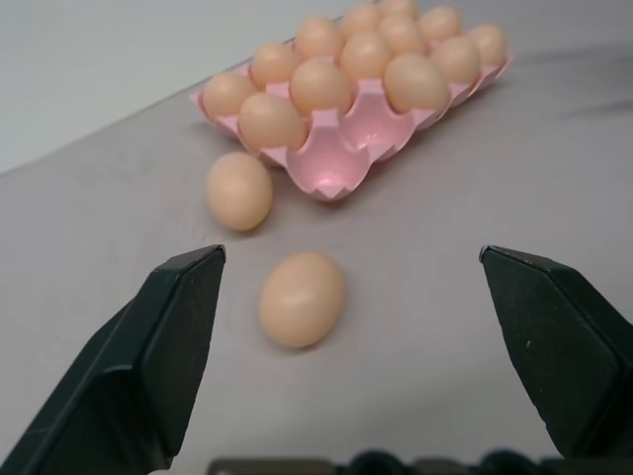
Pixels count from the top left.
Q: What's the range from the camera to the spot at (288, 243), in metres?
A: 0.216
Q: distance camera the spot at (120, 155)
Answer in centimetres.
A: 26.2
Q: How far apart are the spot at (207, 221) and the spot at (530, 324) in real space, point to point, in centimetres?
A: 18.2
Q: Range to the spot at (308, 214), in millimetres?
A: 232
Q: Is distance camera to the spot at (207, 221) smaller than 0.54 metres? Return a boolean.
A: True
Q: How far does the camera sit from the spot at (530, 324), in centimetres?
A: 8.2
